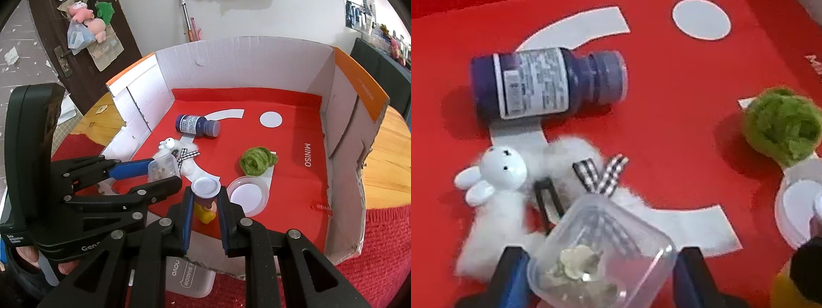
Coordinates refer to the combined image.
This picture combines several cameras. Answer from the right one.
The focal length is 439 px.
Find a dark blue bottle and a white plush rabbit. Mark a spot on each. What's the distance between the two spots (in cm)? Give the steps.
Dark blue bottle: at (548, 83), depth ≈ 15.3 cm
White plush rabbit: at (497, 197), depth ≈ 13.6 cm
Gap across the image ≈ 4.1 cm
Depth gap = 15.3 − 13.6 = 1.7 cm
Total distance = √(gap across the image² + depth gap²) = √(4.1² + 1.7²) = 4.4 cm
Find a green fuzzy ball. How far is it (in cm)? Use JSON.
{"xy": [785, 125], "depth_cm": 15.4}
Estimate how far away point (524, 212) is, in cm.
13.6
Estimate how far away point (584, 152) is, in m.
0.152
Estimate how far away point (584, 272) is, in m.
0.110
